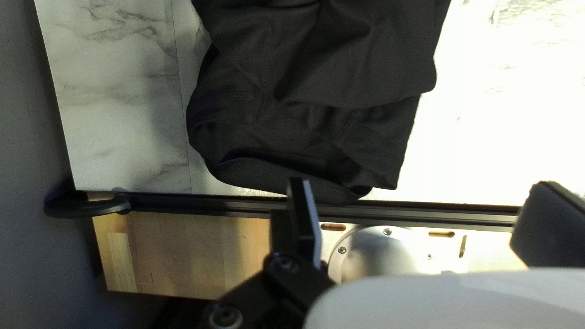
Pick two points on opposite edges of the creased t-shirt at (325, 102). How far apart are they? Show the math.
Physical span ~ 21.4 cm
Edge pixels: (189, 102), (417, 102)
Span in pixels = 417 - 189 = 228 px
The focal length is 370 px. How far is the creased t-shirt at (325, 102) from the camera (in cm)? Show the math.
Distance = focal length * physical span / span in pixels = 370 * 21.4 / 228 = 34.7 cm
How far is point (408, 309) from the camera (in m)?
0.070
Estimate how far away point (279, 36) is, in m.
0.340
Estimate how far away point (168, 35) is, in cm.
38.8
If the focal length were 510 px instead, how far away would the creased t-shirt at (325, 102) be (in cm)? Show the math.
Distance = focal length * physical span / span in pixels = 510 * 21.4 / 228 = 47.9 cm
